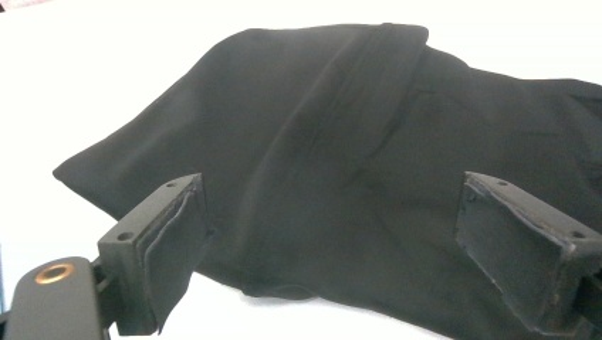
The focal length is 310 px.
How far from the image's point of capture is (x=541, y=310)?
67 millimetres

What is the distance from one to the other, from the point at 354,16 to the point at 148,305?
273mm

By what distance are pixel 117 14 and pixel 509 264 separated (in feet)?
1.073

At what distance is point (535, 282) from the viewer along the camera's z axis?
68 millimetres

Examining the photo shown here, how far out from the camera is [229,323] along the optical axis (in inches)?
5.56

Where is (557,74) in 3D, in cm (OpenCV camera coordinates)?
(20.2, -7.6, 24.1)

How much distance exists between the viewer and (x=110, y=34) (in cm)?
25.0

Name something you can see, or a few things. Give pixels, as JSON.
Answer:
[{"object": "folded cloth", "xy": [341, 142]}]

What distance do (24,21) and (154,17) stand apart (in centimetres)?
11.1

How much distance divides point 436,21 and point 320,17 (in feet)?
0.338

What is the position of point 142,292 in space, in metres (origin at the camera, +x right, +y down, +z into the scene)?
(-0.034, 0.027, 0.066)

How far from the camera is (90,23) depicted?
0.260 meters

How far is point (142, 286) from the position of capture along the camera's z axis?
0.217 ft

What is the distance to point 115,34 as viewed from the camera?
25.0cm

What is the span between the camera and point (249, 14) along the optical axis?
266 mm
